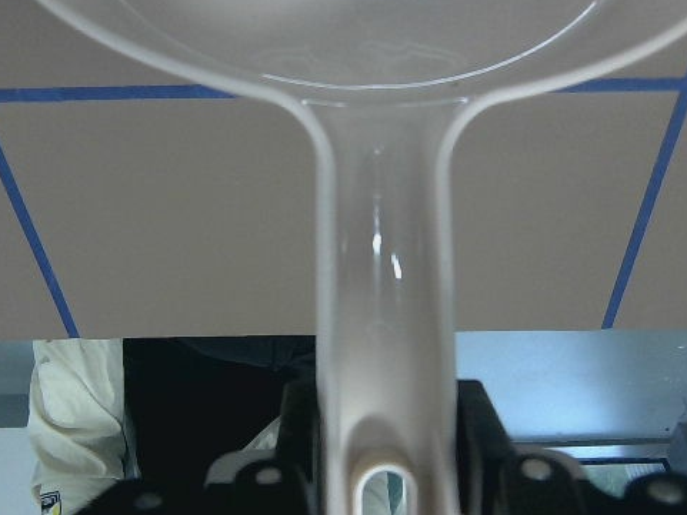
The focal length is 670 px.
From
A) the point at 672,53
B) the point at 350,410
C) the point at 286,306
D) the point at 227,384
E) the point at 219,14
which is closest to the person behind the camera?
the point at 350,410

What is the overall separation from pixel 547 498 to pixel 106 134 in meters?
0.421

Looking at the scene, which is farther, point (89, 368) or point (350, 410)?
point (89, 368)

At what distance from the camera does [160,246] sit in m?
0.519

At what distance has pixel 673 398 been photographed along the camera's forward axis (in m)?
1.738

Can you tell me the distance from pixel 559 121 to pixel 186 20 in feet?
1.068

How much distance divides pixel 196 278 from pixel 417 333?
1.366 feet

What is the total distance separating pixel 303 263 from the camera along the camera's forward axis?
533 mm

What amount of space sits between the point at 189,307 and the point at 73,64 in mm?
221

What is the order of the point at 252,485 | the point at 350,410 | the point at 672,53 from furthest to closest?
the point at 672,53 → the point at 350,410 → the point at 252,485

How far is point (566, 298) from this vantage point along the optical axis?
55.8cm

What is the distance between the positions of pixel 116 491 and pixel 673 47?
0.433 metres

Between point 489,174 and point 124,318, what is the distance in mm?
325

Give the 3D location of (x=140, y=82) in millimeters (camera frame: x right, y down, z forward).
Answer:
(-131, -114, 431)

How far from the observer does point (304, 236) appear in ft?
1.690

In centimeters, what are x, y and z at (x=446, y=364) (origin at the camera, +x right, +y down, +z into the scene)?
(2.3, 2.4, 14.7)

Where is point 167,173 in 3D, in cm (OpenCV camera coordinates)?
(-12.6, -6.0, 47.7)

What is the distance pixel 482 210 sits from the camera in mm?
500

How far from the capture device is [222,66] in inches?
7.38

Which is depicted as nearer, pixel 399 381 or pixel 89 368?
pixel 399 381

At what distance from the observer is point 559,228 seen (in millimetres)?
512

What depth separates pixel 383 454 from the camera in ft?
0.473

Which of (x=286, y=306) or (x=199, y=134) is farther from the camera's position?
(x=286, y=306)
